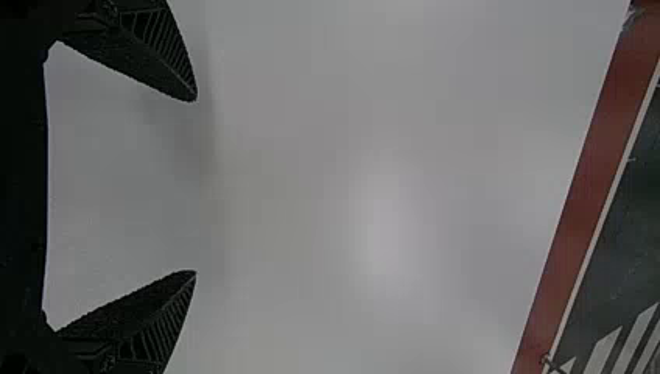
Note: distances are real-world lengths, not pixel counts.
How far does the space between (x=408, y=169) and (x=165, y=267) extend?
206 millimetres

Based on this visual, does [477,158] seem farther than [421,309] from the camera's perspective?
No

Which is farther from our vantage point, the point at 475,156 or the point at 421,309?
the point at 421,309

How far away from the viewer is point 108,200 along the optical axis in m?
0.194

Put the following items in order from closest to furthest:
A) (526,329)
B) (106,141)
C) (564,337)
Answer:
1. (106,141)
2. (526,329)
3. (564,337)

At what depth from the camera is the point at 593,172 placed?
87.38 inches

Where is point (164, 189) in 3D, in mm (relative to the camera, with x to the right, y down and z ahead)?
(-102, 2, 207)

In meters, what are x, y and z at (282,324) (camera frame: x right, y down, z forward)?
(-0.041, 0.120, 0.290)

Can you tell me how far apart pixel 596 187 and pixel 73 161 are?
9.574 feet

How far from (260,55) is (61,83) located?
0.104 m

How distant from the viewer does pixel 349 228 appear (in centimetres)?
28.9

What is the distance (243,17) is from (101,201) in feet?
0.441

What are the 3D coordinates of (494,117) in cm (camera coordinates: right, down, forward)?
(16.1, -6.6, 32.9)

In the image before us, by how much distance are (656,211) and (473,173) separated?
379.4 cm

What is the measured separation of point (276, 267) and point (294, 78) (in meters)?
0.143

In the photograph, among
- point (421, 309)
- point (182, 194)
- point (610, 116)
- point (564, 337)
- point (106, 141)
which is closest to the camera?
point (106, 141)

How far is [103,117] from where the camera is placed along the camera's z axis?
0.589 ft

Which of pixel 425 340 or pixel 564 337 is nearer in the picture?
pixel 425 340

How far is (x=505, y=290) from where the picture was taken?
1.518ft

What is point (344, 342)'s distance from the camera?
33.8cm

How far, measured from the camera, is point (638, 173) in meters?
2.531

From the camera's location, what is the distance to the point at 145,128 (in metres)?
0.191

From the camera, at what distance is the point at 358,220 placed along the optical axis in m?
0.291
